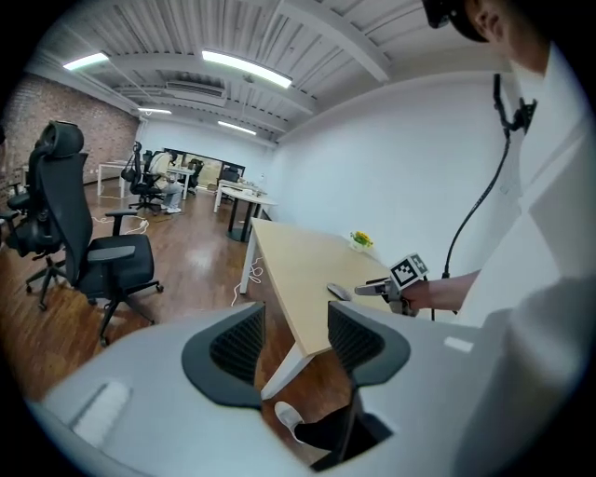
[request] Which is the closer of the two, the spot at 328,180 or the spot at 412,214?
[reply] spot at 412,214
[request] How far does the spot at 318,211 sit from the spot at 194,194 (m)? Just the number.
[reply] 4.50
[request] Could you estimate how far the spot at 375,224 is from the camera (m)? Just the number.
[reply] 1.30
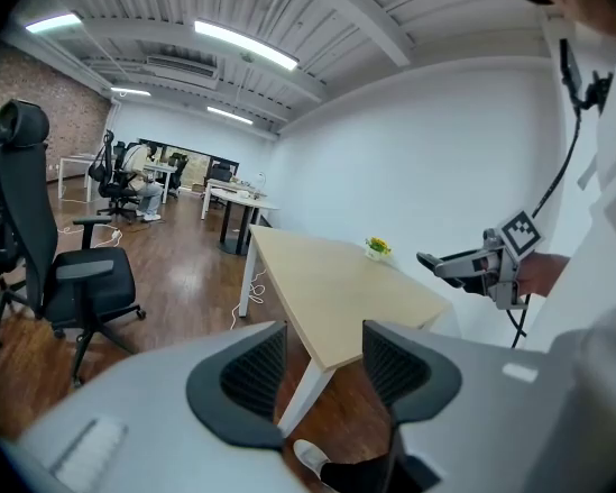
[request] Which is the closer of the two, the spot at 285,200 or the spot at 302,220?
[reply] spot at 302,220
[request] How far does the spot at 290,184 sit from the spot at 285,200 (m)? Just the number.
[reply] 0.35
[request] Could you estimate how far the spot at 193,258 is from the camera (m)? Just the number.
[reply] 1.92
